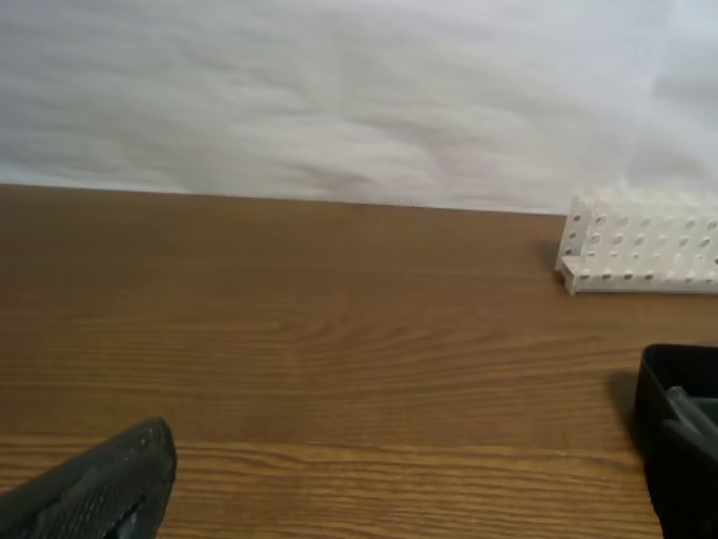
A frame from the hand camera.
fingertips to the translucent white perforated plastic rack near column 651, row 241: 42.9 centimeters
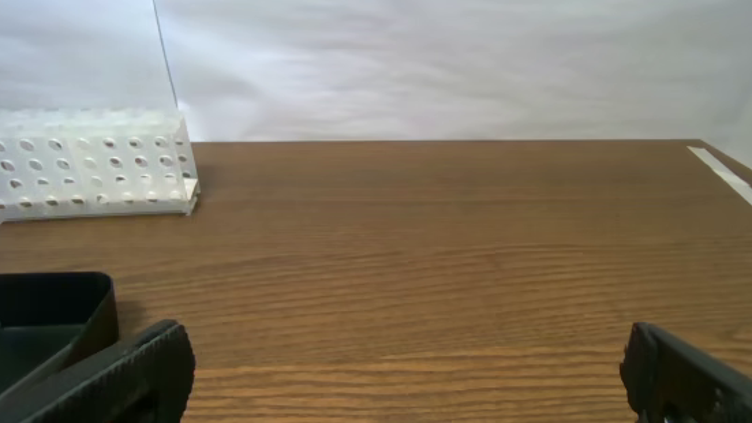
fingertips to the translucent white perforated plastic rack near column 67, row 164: 44.6 centimeters
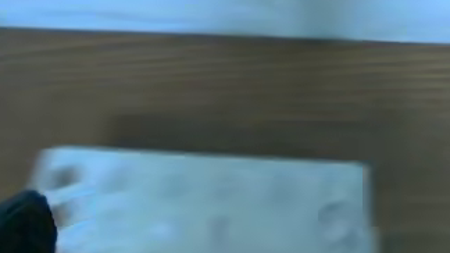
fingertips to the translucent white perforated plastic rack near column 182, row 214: 15.4 centimeters
